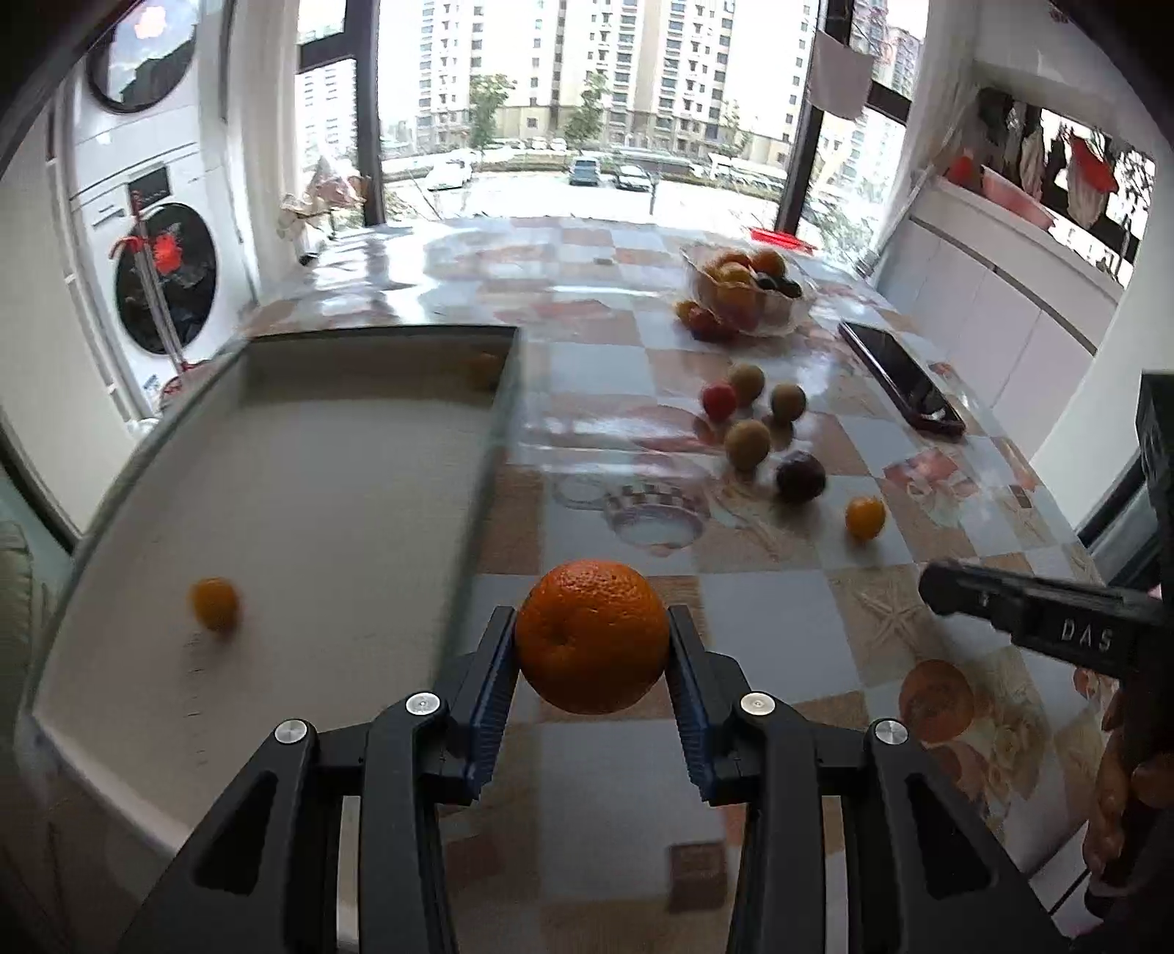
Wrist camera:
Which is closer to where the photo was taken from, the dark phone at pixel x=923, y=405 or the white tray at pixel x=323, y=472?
white tray

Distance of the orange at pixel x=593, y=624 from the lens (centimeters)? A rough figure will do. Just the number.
10

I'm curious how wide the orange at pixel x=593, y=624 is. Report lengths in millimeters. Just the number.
35

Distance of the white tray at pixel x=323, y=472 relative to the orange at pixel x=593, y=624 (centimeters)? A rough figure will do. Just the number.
18

